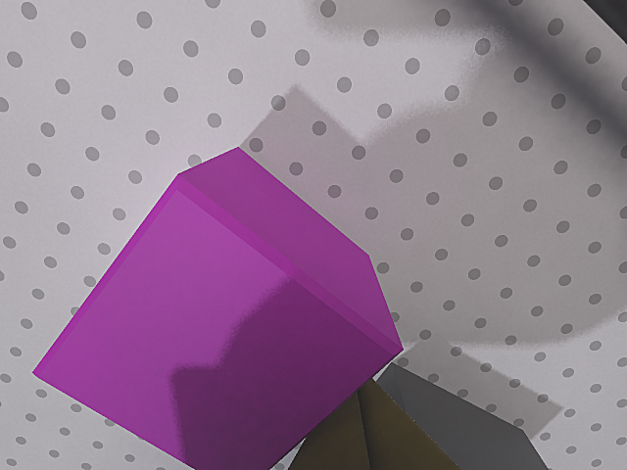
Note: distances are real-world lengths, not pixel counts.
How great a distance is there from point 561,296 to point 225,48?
4.03 inches

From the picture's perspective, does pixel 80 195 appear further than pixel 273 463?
Yes

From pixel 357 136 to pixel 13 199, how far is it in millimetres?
84

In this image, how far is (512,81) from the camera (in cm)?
7.9

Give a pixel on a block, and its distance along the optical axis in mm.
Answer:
[226, 322], 52 mm

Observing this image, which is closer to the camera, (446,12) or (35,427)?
(446,12)

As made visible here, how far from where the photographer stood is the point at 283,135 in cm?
8.3

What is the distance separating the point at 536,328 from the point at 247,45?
4.00 inches

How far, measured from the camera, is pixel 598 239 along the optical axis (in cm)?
9.0

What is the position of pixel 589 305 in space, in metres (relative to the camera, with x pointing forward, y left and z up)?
(0.096, -0.073, -0.019)

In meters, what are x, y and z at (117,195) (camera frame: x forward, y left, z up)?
(0.087, 0.047, 0.010)

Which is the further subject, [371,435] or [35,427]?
[35,427]

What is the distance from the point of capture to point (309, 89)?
0.079 metres

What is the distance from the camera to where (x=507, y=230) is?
90 mm

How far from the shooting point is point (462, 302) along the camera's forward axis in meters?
0.096

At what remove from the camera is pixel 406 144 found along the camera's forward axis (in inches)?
3.27

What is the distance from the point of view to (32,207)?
0.088 meters

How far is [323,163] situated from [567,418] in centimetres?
10.6
